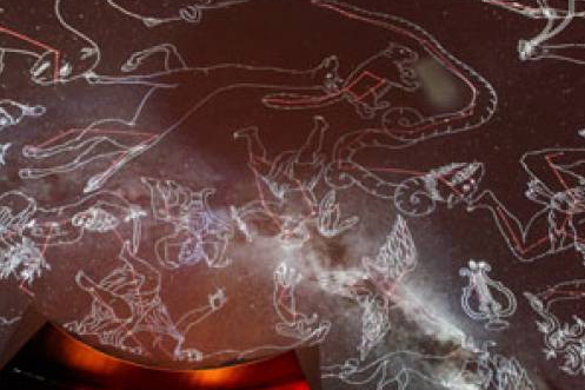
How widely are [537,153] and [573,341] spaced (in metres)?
4.58

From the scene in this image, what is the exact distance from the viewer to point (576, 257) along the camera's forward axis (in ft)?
24.6

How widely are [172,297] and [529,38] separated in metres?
8.50

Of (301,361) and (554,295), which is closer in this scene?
(554,295)

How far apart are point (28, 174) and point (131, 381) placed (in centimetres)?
1114

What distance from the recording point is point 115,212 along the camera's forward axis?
27.2ft

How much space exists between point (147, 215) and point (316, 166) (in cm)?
341

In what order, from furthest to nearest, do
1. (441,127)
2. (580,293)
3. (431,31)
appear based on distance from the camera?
(580,293)
(441,127)
(431,31)

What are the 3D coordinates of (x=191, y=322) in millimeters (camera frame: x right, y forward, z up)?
(-2431, 10683, -3067)

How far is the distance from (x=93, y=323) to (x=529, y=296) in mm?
9538

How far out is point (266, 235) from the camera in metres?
9.19

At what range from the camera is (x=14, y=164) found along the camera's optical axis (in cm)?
671

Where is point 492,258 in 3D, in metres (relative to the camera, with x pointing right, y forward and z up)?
(3.79, 8.24, -1.20)

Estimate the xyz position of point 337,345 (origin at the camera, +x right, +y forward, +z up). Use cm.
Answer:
(114, 1106, -379)

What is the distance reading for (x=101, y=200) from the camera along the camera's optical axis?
7909 mm

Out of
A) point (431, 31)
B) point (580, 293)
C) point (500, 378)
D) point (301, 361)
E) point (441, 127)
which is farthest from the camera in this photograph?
point (301, 361)

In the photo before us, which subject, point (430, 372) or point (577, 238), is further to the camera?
point (430, 372)

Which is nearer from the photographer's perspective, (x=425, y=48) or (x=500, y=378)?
(x=425, y=48)

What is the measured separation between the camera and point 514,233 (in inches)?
304

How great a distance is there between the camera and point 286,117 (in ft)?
21.5

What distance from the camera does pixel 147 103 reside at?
19.7ft

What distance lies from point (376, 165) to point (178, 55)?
3.68 meters

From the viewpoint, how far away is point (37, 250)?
855 centimetres
